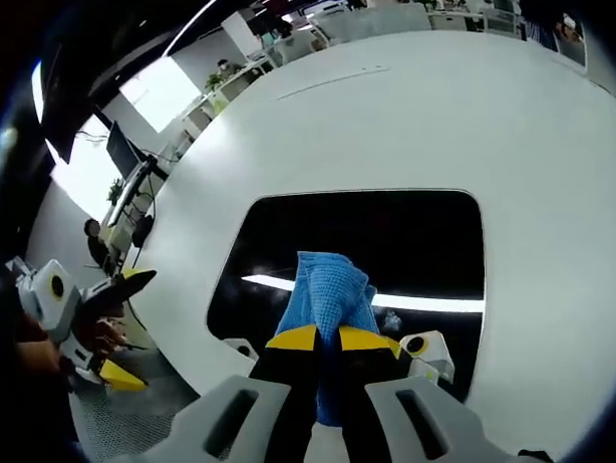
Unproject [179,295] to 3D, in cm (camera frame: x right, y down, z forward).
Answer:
(-17.3, 8.5, 23.4)

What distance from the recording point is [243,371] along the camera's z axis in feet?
0.469

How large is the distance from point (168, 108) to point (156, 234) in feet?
15.831

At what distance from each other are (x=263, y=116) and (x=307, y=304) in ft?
1.459

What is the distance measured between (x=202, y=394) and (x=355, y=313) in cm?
18.4

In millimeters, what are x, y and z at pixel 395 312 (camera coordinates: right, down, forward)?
(53, 50, 114)

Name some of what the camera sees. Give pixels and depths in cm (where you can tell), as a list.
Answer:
- mirror [414, 249]
- cloth [330, 293]: 10.2 cm

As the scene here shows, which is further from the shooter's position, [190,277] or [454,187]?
[190,277]

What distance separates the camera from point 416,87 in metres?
0.235

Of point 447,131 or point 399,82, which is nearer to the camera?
point 447,131

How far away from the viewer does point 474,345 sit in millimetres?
79

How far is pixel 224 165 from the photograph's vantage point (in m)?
0.365

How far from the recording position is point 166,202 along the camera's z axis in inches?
18.84

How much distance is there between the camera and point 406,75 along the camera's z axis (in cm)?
26.9

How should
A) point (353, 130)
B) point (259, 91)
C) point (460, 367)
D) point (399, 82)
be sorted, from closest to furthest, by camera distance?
point (460, 367)
point (353, 130)
point (399, 82)
point (259, 91)

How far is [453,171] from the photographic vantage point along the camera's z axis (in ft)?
0.478

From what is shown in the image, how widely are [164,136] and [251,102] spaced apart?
443.1 centimetres

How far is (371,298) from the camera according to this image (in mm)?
124
